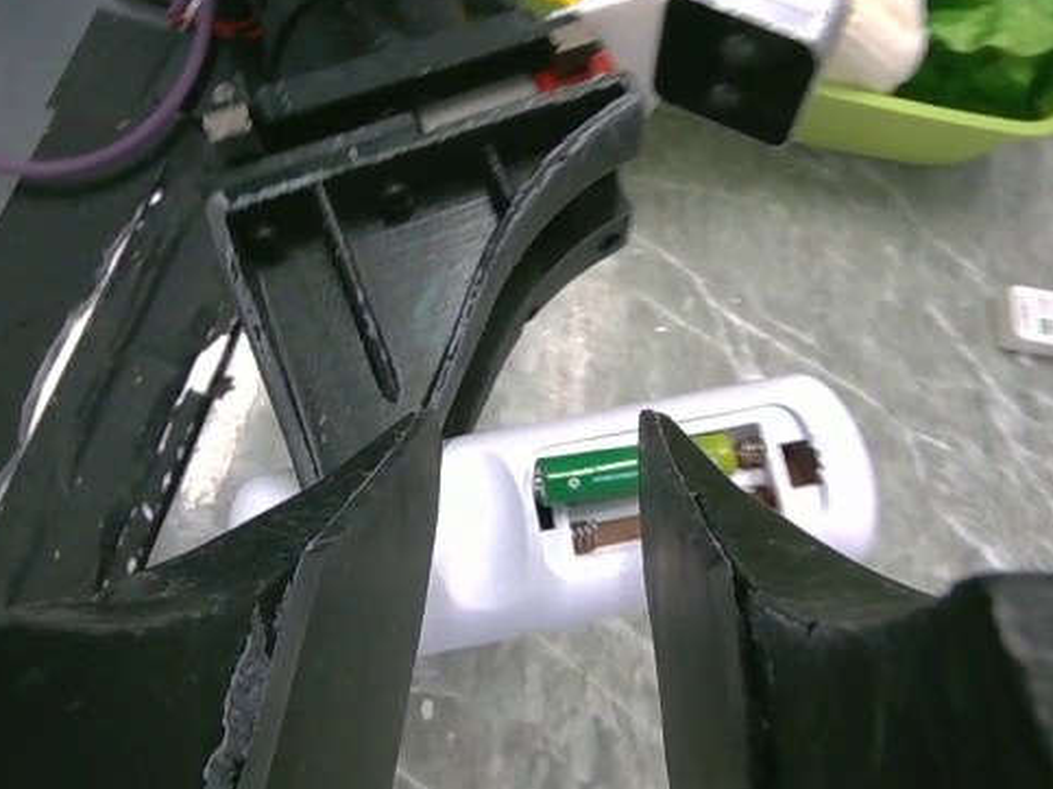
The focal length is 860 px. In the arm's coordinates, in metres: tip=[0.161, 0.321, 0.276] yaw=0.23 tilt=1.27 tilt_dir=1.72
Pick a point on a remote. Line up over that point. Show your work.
Remote: at (485, 554)
Going straight down, the gripper lands at: (499, 480)
Gap right in the image ≈ -0.002 m
Gap up in the image ≈ -0.016 m
Image right, in the arm's axes = (cos(yaw), sin(yaw)) = (cos(0.23), sin(0.23)) = (0.974, 0.228)
Image up, in the arm's axes = (-sin(yaw), cos(yaw)) = (-0.228, 0.974)
Move = gap right × image right + gap up × image up = -0.002 × (0.974, 0.228) + (-0.016) × (-0.228, 0.974) = (0.002, -0.016) m
Target = tip + move = (0.161, 0.321) + (0.002, -0.016) = (0.163, 0.305) m
Distance to move = √(0.002² + (-0.016)²) = 0.016 m
Already lined up (within 0.02 m)? 0.016 < 0.02, so yes
